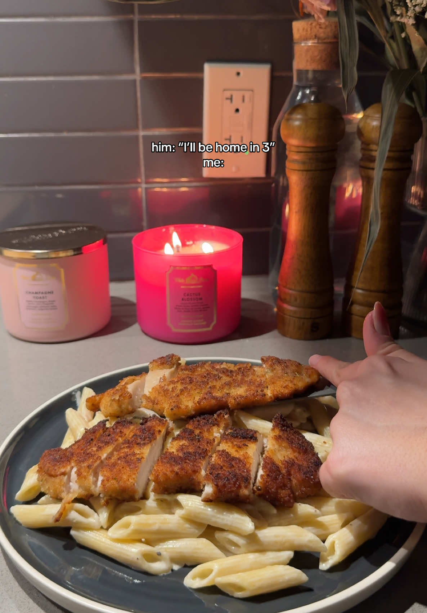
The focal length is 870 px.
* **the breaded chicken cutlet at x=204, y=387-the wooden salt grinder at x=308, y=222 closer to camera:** The breaded chicken cutlet
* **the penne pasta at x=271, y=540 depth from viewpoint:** 52.6cm
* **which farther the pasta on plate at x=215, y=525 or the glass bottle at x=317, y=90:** The glass bottle
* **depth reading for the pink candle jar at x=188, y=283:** 74.5cm
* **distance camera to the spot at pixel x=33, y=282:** 74.0cm
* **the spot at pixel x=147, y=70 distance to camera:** 81.8cm
